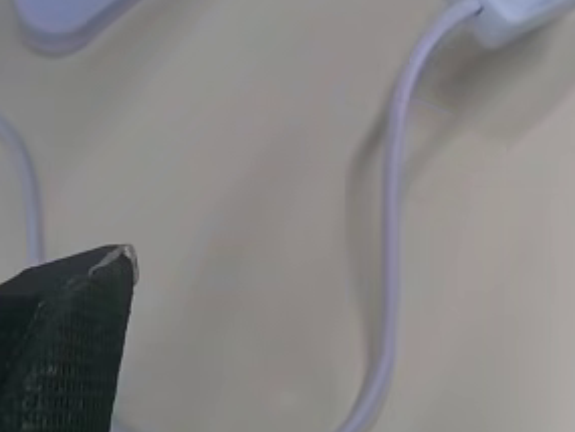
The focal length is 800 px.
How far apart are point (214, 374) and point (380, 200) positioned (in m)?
0.071

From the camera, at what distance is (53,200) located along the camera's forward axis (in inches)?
9.33

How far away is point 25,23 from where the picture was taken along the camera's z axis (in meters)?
0.259

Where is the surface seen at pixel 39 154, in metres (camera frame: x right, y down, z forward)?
(-0.075, -0.019, 0.247)

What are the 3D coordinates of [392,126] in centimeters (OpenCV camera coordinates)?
(3.3, -2.8, 24.8)

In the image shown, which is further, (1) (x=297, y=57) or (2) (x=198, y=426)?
(1) (x=297, y=57)

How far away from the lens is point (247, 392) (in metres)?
0.206

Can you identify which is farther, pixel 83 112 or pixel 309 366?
pixel 83 112

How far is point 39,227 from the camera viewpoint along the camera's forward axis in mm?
232

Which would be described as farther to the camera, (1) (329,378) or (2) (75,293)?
(1) (329,378)

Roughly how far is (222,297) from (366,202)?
0.051 meters

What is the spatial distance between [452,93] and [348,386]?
0.354ft

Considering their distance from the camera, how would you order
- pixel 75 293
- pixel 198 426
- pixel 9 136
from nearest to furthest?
pixel 75 293, pixel 198 426, pixel 9 136

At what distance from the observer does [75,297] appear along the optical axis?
3.35 inches

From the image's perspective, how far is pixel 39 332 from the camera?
76mm

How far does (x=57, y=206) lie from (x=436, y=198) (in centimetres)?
11.1

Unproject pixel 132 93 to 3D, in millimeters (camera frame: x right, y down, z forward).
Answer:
(-50, -40, 260)

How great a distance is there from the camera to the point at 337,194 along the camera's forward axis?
238mm

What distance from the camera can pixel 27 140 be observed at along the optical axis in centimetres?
25.0

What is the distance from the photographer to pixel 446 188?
9.42 inches

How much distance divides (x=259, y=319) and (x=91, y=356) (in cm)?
12.9

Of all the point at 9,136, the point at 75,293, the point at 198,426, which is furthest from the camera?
the point at 9,136

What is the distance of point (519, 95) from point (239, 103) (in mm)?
93
